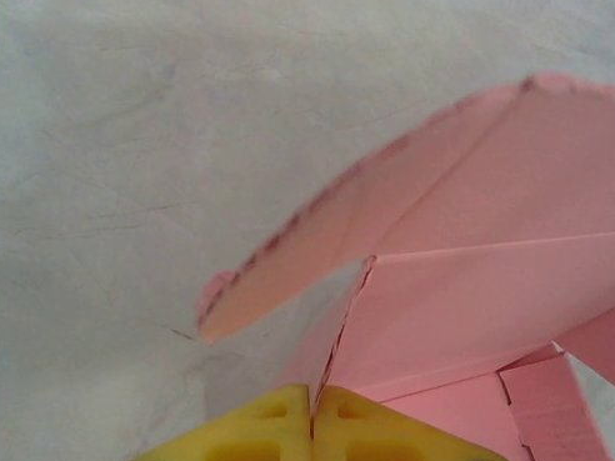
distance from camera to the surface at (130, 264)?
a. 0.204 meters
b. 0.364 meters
a.
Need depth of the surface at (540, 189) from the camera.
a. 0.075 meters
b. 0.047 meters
a.
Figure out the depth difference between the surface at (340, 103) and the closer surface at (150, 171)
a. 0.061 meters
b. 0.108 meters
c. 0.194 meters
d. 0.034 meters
a.
